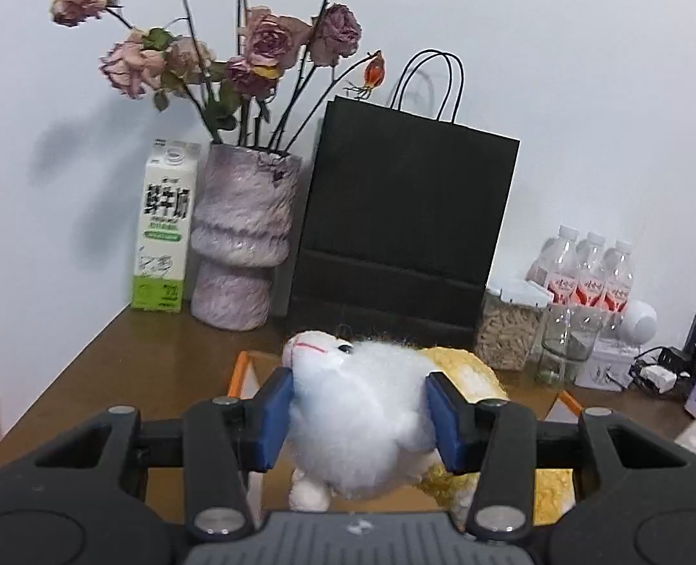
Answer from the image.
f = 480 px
Could you estimate how far the table at [135, 366] is from the camera?
Looks like 19.0 inches.
Could you estimate how far the point at [508, 68] is from the camera?
Looks like 25.9 inches.
Could you estimate how far the point at [662, 183] is from the camera?
Looks like 28.4 inches.
Could you estimate how far the point at [193, 26] is from the camera?
Looks like 24.3 inches.
Could you estimate how far the point at [284, 207] is from the camera?
Looks like 23.9 inches.
